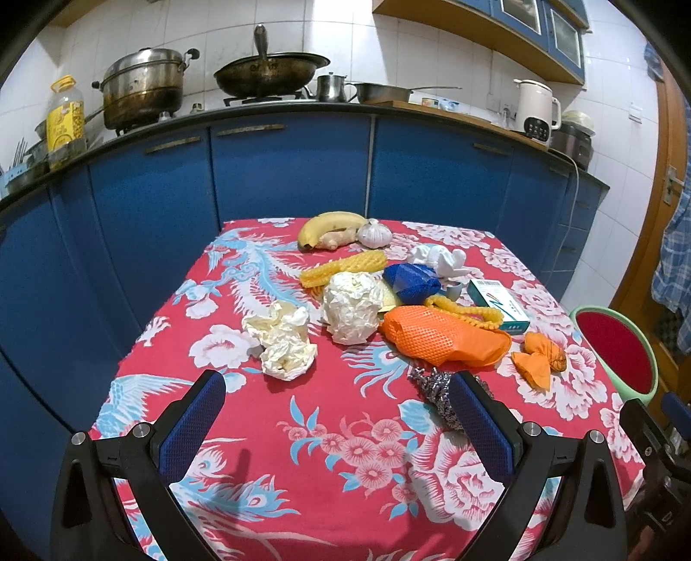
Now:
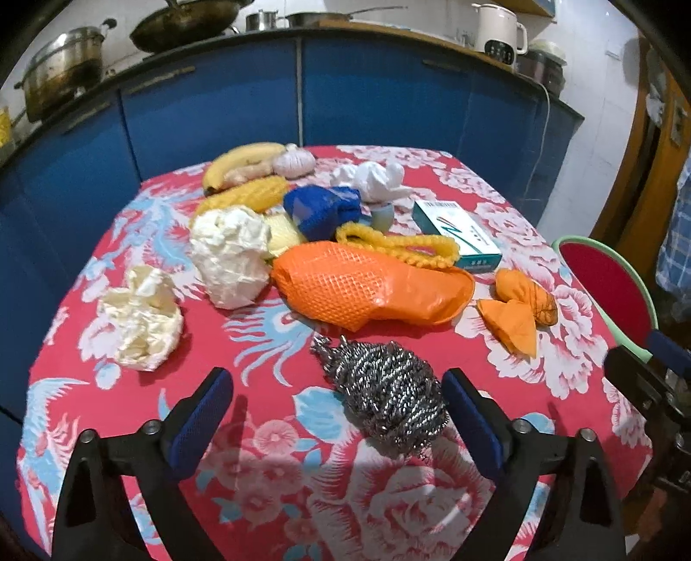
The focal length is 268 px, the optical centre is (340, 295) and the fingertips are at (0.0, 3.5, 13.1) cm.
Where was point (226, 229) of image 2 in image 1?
[364, 289]
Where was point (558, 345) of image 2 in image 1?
[566, 386]
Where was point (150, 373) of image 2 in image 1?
[286, 382]
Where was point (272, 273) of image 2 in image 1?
[381, 323]
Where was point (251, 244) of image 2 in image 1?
[377, 302]
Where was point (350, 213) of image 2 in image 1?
[435, 288]
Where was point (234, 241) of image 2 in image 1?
[367, 298]
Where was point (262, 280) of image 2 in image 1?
[375, 327]
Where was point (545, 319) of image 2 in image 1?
[557, 367]
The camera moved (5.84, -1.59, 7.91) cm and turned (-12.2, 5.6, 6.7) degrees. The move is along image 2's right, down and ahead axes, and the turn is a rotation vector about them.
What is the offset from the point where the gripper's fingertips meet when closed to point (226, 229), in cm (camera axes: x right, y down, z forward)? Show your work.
Match in image 1: (364, 289)
Lens distortion: too large to triangulate
Estimated depth: about 13.7 cm
Right of the camera: about -6.4 cm
Down from the camera: about -3.7 cm
From the fingertips = (right, down, depth) - fingertips = (-6.4, -3.7, 13.7) - (0.0, 3.5, 13.1) = (-6.4, -7.2, 0.6) cm
Between the fingers? no
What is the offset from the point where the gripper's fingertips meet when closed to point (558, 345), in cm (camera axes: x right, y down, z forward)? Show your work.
Match in image 1: (566, 386)
Lens distortion: too large to triangulate
Estimated depth: about 15.5 cm
Right of the camera: about 17.1 cm
Down from the camera: about 4.0 cm
From the fingertips = (right, down, depth) - fingertips = (17.1, 4.0, 15.5) - (0.0, 3.5, 13.1) = (17.1, 0.5, 2.4) cm
Between the fingers? no
